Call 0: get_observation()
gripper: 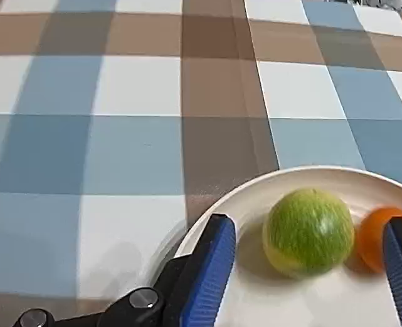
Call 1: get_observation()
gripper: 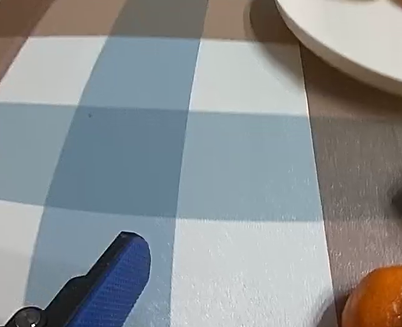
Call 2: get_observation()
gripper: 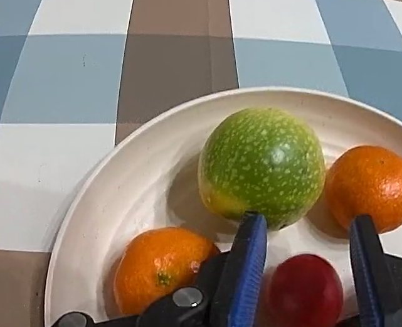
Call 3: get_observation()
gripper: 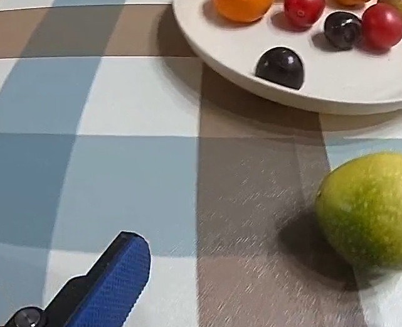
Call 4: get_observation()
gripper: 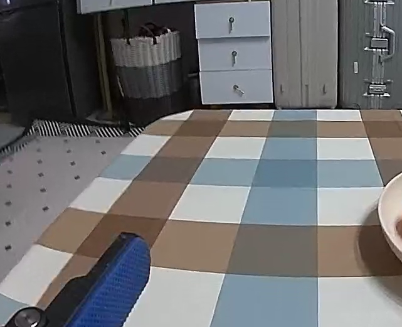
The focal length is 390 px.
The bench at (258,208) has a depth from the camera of 39.1 cm.
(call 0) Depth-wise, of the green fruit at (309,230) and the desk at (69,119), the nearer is the green fruit.
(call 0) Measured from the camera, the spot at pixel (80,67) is 34.1 cm away.
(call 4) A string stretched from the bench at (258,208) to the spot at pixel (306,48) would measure 174.7 cm.
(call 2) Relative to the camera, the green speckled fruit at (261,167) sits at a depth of 14.7 cm.
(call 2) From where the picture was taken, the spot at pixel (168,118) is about 18.3 cm away.
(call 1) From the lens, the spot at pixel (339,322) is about 15.8 cm away.
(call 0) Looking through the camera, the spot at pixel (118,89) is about 32.9 cm away.
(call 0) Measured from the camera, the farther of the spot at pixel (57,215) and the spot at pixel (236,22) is the spot at pixel (236,22).
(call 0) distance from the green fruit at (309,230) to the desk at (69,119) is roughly 20.9 cm
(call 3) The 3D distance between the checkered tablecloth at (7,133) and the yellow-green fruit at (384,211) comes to 22.2 cm.
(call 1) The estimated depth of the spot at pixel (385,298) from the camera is 13.0 cm.
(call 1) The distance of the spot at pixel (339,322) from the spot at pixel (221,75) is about 17.2 cm.
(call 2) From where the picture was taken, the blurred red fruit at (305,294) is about 13.7 cm away.
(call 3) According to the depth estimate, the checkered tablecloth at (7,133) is 23.0 cm from the camera.
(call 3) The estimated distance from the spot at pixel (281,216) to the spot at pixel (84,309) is 12.8 cm.
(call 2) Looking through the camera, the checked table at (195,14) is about 26.9 cm away.
